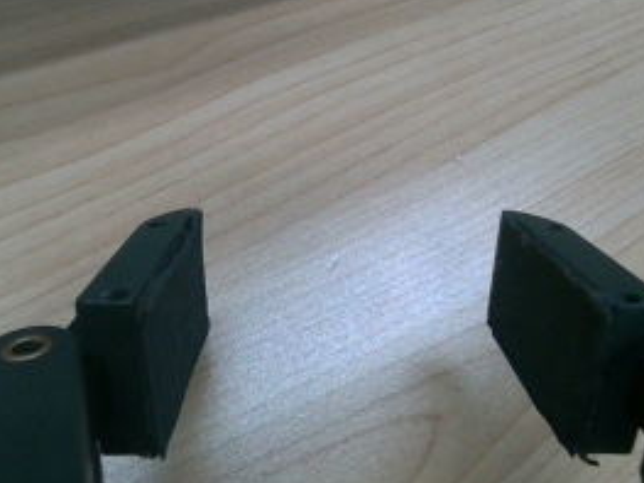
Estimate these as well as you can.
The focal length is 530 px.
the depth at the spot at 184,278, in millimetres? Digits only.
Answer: 86
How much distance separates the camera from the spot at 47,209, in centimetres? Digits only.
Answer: 12.8
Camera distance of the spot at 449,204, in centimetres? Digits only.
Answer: 14.1
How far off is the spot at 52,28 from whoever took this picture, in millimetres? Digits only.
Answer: 163
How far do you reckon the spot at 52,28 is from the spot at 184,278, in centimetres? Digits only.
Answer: 12.0
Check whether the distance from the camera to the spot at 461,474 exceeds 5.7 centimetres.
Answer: Yes
